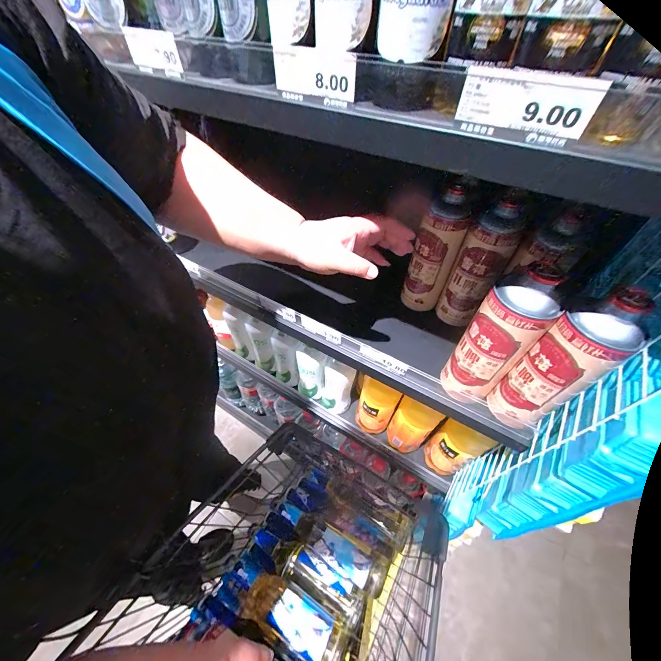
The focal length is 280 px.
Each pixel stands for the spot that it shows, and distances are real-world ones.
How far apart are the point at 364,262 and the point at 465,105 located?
0.579ft

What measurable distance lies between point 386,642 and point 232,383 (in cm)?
86.3

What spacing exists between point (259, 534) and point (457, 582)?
2.770 feet

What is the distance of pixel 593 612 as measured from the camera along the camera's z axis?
92.2 centimetres

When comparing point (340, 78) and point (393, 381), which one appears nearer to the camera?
point (340, 78)

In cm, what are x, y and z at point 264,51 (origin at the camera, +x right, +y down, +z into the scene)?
(-6.5, -27.8, 28.3)

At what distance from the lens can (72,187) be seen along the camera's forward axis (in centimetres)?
19.9

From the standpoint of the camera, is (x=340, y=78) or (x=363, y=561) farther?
(x=363, y=561)

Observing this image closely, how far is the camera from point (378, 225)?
1.202ft

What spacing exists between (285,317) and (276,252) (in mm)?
222

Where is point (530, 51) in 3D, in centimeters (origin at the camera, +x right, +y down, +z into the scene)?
(14.3, -20.0, 20.3)

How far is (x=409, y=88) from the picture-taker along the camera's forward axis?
0.25m

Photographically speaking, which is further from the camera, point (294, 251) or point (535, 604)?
point (535, 604)

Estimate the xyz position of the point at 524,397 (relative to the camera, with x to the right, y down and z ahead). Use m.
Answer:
(0.277, 0.096, 0.405)

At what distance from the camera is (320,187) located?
1.148 feet

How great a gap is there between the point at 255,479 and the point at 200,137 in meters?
1.16

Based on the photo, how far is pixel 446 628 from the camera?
0.94 metres

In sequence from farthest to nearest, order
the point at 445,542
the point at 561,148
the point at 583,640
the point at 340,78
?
the point at 583,640
the point at 445,542
the point at 340,78
the point at 561,148

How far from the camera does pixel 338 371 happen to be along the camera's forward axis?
69.2 centimetres

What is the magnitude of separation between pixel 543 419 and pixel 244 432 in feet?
4.16

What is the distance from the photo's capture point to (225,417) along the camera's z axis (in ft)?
4.61

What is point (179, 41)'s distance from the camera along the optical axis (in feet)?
1.07

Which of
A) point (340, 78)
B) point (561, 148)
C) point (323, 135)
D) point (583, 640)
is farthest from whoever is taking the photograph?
point (583, 640)
